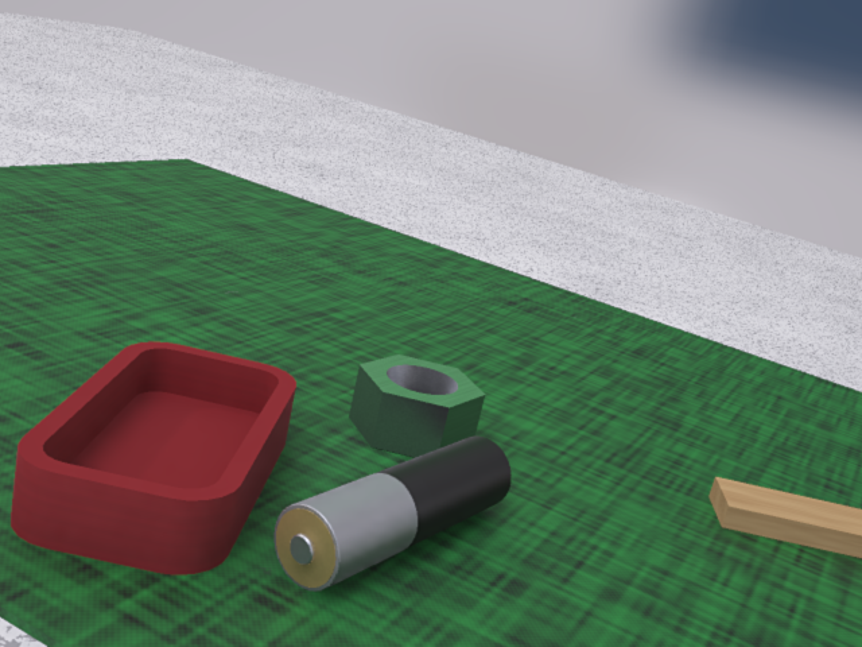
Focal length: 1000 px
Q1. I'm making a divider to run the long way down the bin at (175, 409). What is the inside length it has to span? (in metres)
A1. about 0.070m

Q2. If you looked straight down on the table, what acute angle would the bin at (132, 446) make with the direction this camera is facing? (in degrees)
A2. about 0°

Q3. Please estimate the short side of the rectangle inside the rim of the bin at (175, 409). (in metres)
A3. about 0.036m

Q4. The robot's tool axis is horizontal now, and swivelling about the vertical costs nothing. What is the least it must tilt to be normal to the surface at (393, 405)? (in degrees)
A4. about 0°

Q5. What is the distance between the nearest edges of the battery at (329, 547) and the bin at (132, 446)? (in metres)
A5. about 0.009m

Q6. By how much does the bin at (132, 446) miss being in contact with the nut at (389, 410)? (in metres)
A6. about 0.023m

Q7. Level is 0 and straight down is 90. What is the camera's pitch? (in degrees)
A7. about 18°

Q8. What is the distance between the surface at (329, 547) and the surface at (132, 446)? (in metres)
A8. about 0.066m

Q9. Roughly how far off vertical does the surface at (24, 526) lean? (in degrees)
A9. about 0°

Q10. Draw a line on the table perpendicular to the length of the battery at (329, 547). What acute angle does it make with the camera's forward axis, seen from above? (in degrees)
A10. about 52°

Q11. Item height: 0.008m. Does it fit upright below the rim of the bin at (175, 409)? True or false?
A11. true

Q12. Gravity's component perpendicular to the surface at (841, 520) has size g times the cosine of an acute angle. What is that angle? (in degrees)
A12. about 0°

